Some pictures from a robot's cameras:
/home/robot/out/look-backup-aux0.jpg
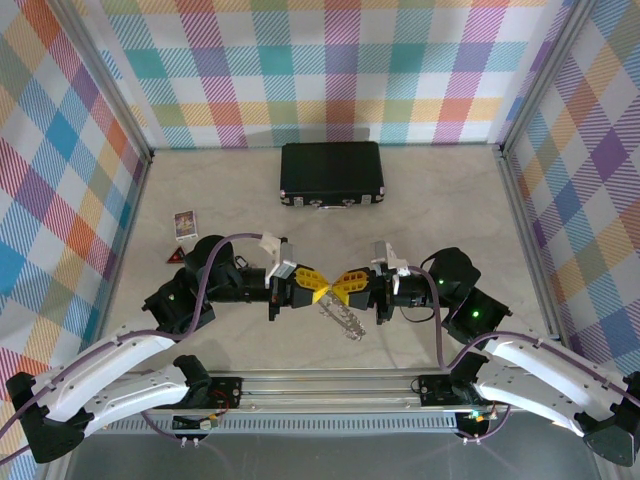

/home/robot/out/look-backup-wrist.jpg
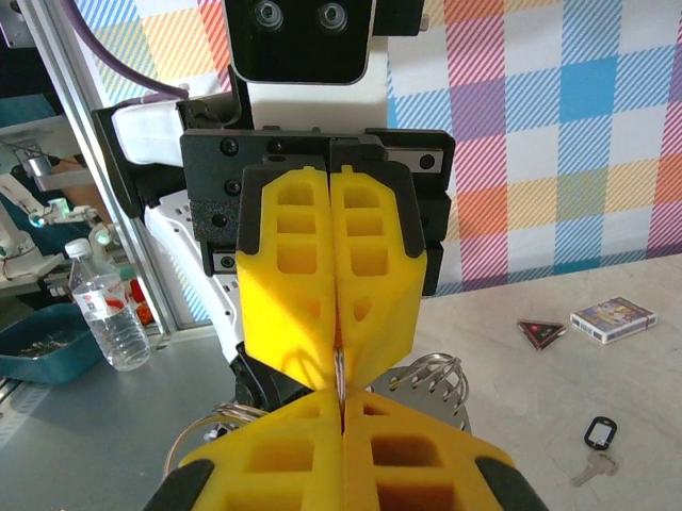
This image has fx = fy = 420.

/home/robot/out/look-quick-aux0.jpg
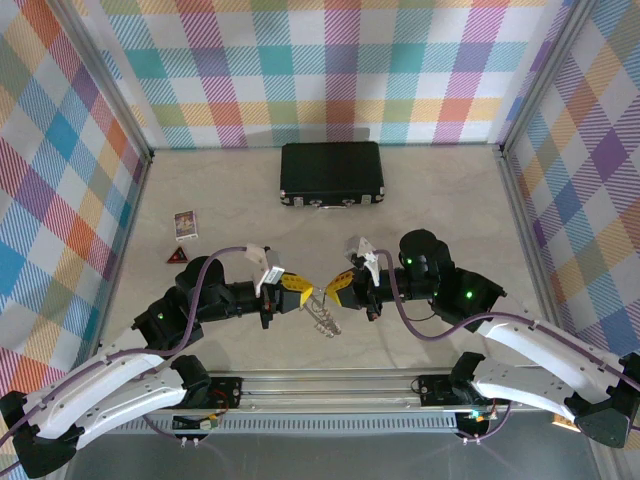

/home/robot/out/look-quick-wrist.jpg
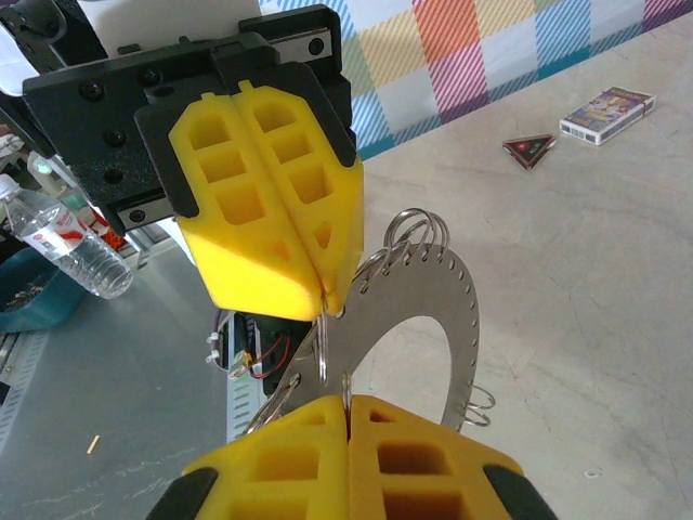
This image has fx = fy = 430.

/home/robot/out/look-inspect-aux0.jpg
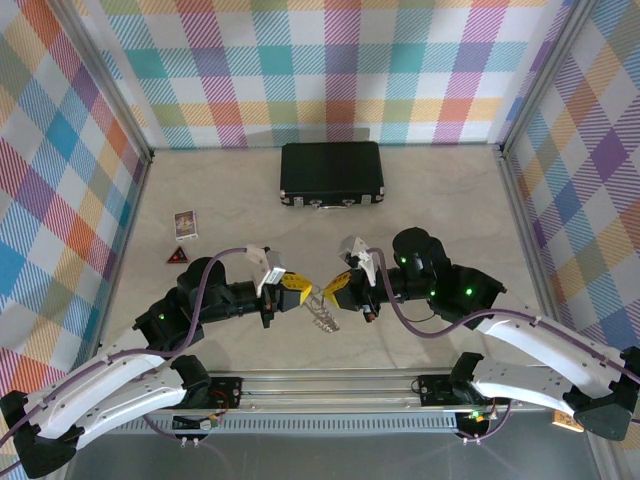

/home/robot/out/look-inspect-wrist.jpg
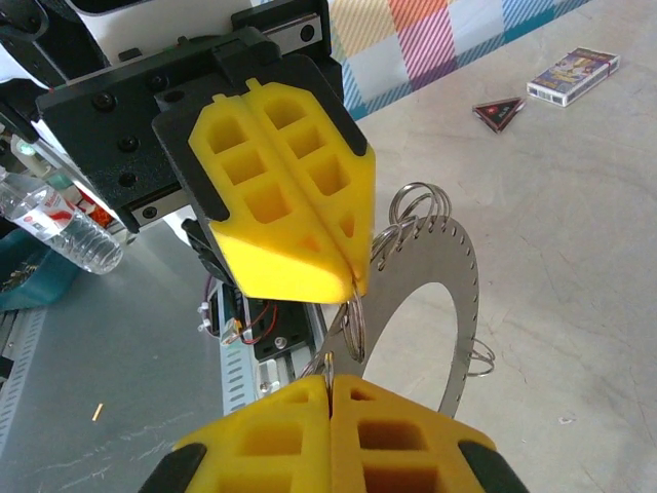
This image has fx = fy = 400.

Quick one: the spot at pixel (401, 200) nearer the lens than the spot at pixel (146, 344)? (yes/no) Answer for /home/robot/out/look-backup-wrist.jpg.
Yes.
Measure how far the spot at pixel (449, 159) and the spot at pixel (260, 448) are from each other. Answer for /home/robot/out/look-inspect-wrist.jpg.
About 51.4 cm.
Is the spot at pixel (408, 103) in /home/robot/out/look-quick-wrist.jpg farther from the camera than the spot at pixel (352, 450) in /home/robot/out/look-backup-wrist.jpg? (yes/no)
Yes.
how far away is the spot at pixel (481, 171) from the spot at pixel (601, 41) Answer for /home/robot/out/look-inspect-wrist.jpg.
About 27.2 cm.
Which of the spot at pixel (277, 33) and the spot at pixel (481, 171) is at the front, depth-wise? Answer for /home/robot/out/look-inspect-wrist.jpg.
The spot at pixel (277, 33).
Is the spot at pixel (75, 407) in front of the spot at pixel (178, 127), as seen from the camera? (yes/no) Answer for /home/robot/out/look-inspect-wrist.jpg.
No.
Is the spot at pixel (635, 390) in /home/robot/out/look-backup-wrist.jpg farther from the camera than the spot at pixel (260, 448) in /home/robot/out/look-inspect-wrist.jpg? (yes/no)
Yes.
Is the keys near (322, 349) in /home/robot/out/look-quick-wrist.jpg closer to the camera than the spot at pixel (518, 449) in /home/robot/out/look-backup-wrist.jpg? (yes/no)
Yes.
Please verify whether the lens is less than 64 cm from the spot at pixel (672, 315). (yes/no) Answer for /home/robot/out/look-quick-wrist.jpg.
Yes.
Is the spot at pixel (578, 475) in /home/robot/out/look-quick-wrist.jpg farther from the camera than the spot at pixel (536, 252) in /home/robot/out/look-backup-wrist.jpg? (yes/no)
No.
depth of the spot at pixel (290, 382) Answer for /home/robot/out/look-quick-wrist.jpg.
About 12.7 cm.
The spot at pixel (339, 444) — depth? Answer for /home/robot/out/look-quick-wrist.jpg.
About 7.0 cm.
